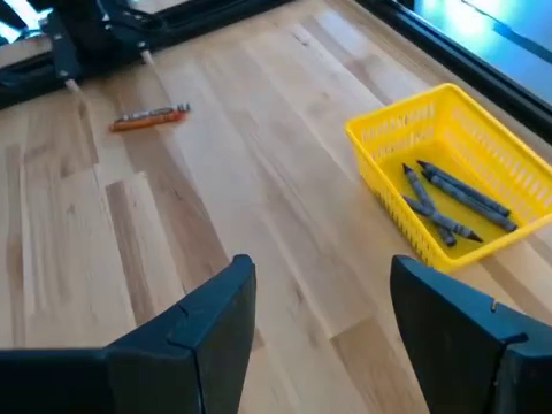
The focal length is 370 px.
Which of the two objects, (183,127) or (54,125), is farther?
(54,125)

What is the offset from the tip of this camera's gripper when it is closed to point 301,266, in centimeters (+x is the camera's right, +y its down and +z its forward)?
(0.6, 3.1, 20.5)

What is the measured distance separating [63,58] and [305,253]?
1.447ft

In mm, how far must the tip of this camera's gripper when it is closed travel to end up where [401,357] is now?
190

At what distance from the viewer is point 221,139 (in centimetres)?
41.7

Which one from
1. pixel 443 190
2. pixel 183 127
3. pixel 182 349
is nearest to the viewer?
pixel 182 349

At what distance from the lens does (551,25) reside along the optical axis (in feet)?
5.990

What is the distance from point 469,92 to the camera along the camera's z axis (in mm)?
399

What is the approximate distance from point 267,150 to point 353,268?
6.37 inches

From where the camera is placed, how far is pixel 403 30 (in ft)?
1.567

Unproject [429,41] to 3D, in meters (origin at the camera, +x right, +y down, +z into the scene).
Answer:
(0.187, -0.200, 0.442)

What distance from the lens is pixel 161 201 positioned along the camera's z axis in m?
0.378

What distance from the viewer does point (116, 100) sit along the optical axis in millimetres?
489

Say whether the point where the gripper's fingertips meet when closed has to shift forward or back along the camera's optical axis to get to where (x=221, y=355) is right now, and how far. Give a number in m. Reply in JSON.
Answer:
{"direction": "back", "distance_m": 0.038}

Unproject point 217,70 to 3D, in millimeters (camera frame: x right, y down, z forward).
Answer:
(-76, -179, 494)

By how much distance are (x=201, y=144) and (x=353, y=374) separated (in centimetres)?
28.1

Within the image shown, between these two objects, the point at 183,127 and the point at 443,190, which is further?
the point at 183,127

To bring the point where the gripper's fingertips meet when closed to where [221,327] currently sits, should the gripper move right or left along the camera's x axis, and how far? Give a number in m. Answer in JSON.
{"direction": "left", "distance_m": 0.026}

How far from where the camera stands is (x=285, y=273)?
312mm

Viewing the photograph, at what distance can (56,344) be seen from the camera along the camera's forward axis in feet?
1.010

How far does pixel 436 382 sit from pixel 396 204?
0.216 m

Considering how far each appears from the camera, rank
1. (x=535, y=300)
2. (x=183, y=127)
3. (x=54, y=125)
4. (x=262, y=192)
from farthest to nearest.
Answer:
(x=54, y=125)
(x=183, y=127)
(x=262, y=192)
(x=535, y=300)

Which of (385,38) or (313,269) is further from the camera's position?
(385,38)

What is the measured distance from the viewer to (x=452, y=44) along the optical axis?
0.425 metres

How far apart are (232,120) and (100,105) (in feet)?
0.616

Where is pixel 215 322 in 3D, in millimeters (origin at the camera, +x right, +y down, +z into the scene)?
(-11, 21, 67)

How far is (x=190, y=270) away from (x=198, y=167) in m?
0.120
